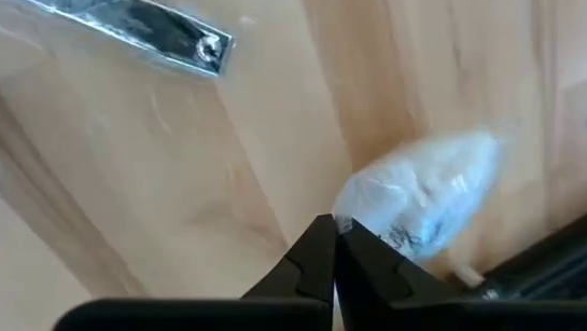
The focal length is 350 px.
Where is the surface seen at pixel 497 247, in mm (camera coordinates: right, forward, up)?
(136, 228, -55)

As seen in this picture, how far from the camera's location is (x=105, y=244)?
0.15 meters

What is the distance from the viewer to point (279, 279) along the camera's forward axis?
65mm

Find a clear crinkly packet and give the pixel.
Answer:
(436,192)

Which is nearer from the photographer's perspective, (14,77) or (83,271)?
(14,77)

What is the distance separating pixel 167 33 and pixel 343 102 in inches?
3.00

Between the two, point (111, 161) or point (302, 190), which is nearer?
point (111, 161)

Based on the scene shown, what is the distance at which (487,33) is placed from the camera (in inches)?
6.51

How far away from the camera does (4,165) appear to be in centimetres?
12.6

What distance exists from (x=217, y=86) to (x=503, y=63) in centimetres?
14.4

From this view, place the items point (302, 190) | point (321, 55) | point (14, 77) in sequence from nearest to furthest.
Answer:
point (14, 77) < point (321, 55) < point (302, 190)

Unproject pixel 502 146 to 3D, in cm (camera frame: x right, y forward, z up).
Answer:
(11.9, 19.5, 1.1)

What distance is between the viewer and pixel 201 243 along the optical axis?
16.1 centimetres

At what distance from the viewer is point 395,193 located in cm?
14.4

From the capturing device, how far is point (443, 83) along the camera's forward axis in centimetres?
16.8

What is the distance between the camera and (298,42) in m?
0.14

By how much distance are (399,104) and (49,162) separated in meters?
0.15
